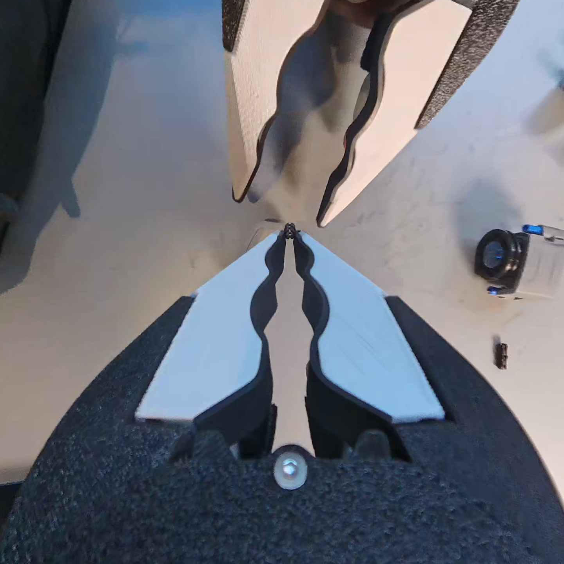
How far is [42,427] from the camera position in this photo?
194 mm

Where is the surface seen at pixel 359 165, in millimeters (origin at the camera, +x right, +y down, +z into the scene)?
(35, -53, 137)

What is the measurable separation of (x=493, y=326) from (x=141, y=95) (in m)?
0.26

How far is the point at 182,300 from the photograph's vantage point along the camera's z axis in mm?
96

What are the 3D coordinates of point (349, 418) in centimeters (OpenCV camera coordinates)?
(1.5, 2.9, 7.0)

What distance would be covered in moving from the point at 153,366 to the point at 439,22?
14.2 cm

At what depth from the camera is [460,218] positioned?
7.61 inches

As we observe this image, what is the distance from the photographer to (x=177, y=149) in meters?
0.18

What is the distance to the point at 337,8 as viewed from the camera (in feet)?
0.47

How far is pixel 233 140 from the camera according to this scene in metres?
0.14

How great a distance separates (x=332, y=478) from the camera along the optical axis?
0.05m

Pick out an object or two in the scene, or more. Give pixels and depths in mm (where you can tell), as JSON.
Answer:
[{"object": "tiny black pin", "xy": [289, 228]}, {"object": "loose black pin", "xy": [501, 356], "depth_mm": 195}]

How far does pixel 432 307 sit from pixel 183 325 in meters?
0.16

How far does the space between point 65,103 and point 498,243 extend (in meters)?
0.26

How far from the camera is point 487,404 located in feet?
0.21
